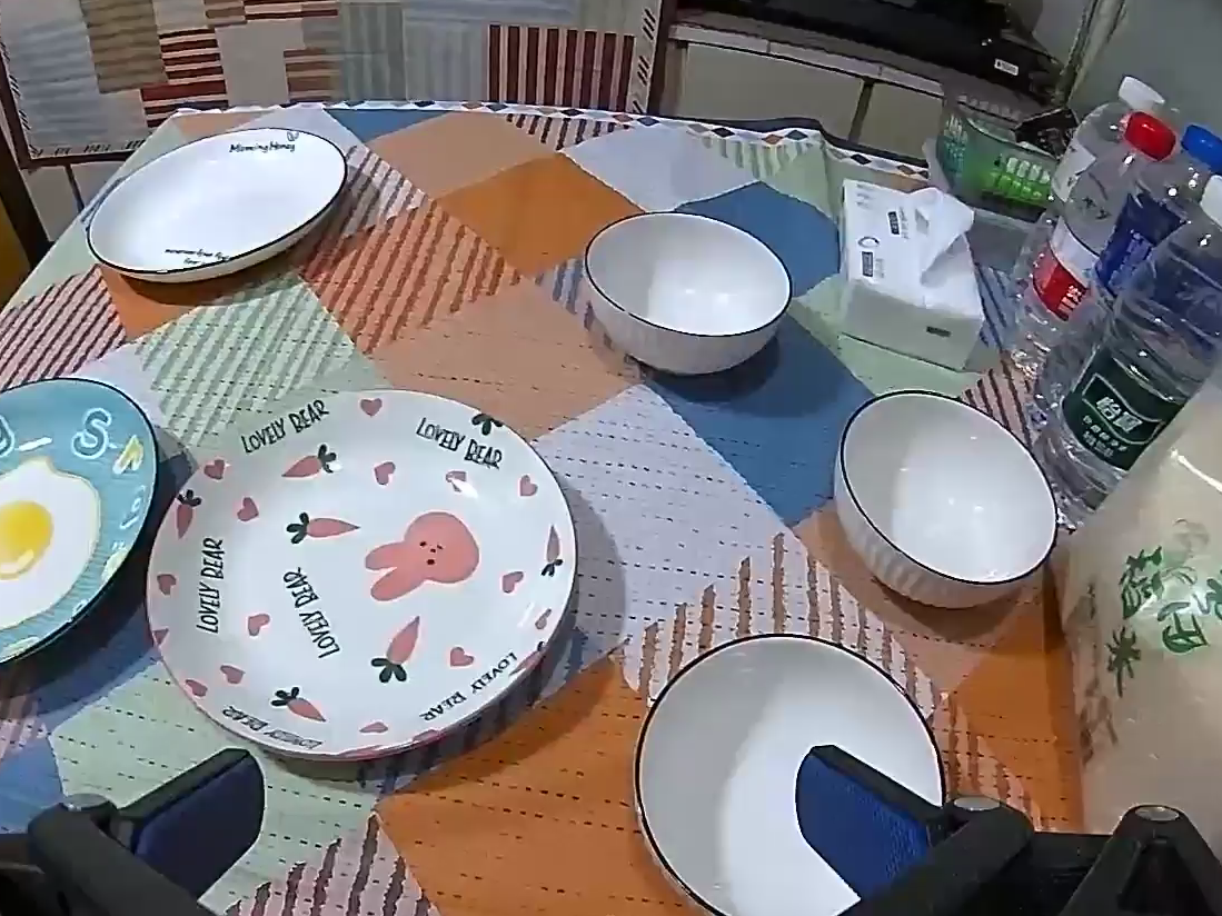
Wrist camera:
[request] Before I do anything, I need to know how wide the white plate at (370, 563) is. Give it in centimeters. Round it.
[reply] 20cm
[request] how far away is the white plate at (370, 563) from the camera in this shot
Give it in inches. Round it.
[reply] 16in
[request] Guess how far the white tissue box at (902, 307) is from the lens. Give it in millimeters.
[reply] 470mm
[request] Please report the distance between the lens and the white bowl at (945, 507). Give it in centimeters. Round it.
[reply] 41cm
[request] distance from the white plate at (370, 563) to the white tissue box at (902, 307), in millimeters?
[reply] 360mm
